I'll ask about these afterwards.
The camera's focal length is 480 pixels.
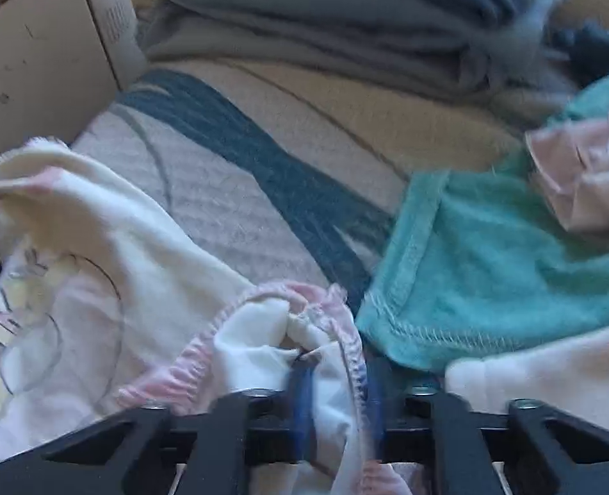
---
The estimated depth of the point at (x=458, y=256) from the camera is 0.202 meters.
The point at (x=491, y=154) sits 0.235 meters from the camera.
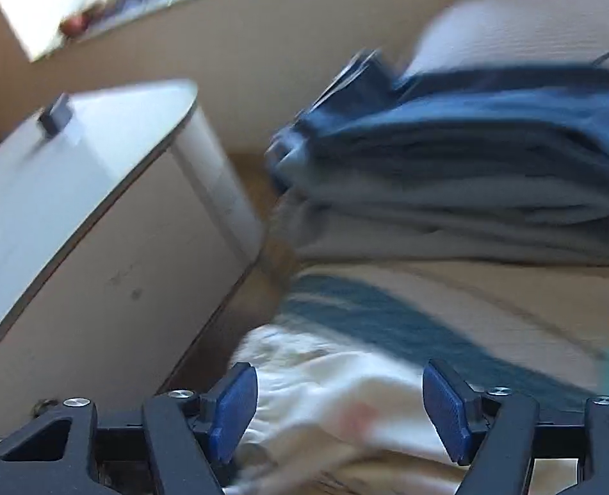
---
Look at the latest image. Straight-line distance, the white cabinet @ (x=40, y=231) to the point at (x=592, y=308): 0.549 meters.
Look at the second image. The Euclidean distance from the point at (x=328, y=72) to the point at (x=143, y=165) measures 0.504 meters.
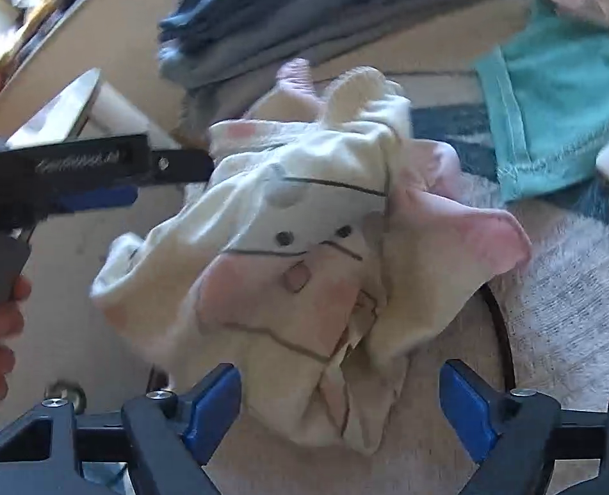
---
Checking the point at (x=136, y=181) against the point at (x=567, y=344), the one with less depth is the point at (x=567, y=344).
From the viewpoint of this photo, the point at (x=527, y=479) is 0.059 meters away.
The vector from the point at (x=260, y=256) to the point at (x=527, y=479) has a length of 0.110 meters.
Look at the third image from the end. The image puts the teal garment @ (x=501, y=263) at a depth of 0.197 meters.
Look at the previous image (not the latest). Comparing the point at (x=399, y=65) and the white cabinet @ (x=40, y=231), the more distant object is the point at (x=399, y=65).
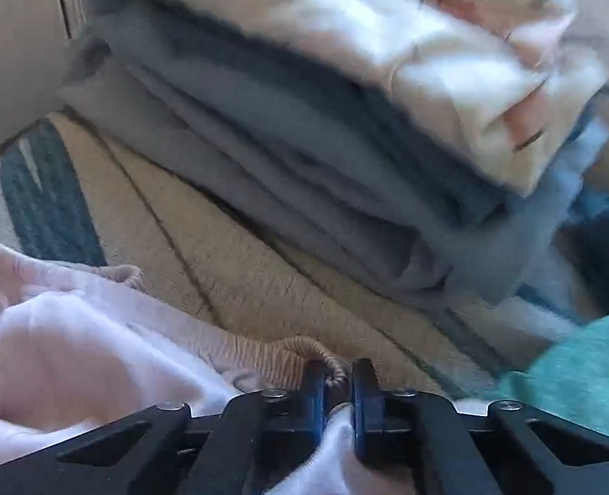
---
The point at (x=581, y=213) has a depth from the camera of 0.226 meters.
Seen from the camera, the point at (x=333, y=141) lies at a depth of 0.188 meters.
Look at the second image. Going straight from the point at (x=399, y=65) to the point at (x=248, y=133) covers 0.445 meters.
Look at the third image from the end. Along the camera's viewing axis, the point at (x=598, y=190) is 0.243 meters out.
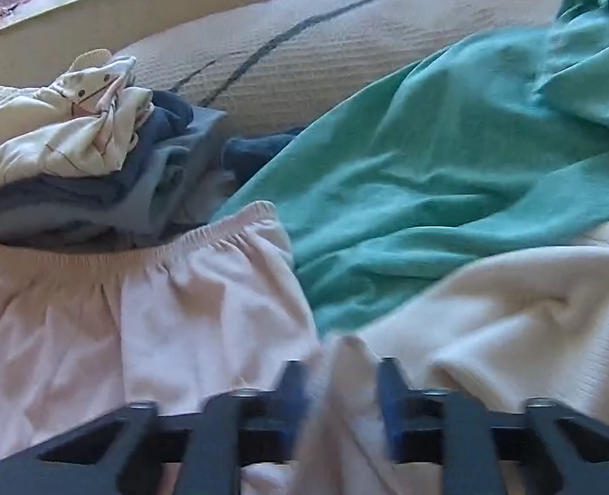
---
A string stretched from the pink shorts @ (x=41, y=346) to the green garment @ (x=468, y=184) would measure 0.263 meters.
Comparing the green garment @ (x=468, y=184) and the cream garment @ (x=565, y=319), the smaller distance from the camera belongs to the cream garment.
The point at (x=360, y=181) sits 0.294 meters from the camera.
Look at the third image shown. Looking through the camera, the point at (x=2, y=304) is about 0.201 meters away.
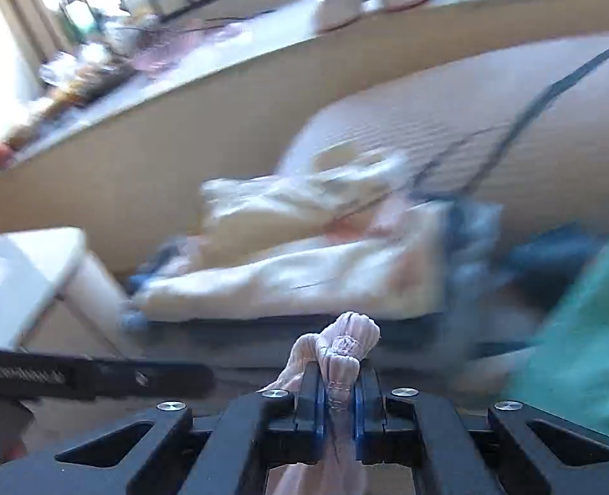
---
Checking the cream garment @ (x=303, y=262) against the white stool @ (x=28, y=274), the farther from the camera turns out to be the white stool.
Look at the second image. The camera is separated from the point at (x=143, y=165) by 0.528 meters.
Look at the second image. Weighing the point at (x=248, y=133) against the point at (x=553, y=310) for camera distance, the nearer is the point at (x=553, y=310).
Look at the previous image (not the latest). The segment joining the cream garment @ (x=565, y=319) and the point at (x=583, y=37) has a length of 0.178 meters.
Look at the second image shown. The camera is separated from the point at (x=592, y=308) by 0.249 meters.
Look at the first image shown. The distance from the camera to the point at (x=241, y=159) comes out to 0.246 meters.
